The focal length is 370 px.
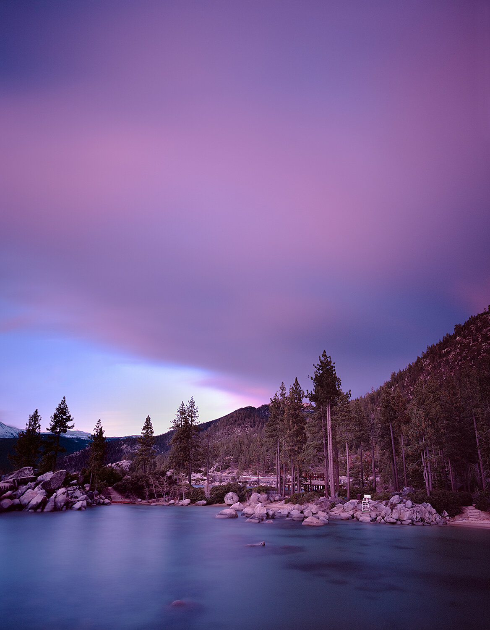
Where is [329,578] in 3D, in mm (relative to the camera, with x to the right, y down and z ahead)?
(4285, 13432, 18984)

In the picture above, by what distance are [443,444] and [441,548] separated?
3139 centimetres

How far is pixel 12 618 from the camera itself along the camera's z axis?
519 inches

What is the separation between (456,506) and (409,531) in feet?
37.4

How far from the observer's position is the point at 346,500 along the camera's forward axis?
5075cm

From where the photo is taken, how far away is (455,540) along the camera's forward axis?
3044 centimetres

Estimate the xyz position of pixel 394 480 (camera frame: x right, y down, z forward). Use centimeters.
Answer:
(2246, 2472, 5581)

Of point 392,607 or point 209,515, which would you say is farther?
point 209,515

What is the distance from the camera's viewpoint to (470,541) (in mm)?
30062

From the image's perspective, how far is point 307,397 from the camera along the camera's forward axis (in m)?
53.8

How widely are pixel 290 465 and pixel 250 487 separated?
43.2 feet

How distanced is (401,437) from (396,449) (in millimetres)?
6184

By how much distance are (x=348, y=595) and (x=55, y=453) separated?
196 feet

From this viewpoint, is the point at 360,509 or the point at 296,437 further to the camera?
the point at 296,437

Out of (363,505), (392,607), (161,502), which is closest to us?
(392,607)

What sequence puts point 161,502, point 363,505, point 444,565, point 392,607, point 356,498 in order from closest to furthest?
point 392,607 → point 444,565 → point 363,505 → point 356,498 → point 161,502

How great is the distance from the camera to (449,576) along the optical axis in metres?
19.7

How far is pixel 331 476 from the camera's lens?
173 ft

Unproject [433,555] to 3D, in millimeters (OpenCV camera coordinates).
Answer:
(12464, 15938, 24688)

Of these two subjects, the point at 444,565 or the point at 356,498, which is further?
the point at 356,498

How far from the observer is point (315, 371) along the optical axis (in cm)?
5422

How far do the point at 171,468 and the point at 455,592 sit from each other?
223 feet

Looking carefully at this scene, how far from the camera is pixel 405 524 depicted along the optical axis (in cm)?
4041
